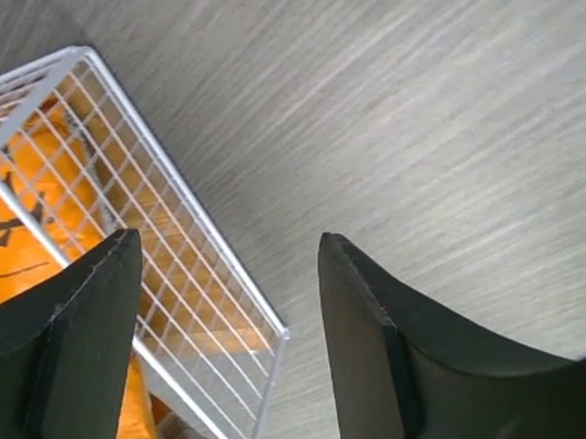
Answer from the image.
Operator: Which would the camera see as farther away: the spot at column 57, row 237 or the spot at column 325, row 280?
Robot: The spot at column 57, row 237, I'd say.
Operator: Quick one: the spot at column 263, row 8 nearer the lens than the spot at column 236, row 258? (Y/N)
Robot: Y
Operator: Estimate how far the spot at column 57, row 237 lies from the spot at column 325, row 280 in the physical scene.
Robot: About 5.2 in.
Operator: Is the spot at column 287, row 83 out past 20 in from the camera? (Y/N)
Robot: N
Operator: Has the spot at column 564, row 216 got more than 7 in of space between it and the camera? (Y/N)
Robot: Y
